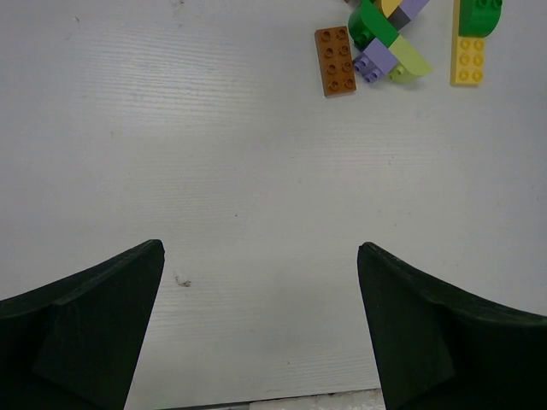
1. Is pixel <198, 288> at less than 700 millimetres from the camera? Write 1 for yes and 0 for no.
1
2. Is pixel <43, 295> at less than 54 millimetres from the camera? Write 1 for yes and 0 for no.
0
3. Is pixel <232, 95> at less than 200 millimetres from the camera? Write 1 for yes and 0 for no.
0
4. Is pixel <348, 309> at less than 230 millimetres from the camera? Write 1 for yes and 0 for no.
0
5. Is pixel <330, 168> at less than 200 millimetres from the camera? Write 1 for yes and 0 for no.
0
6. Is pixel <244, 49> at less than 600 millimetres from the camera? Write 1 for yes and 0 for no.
1
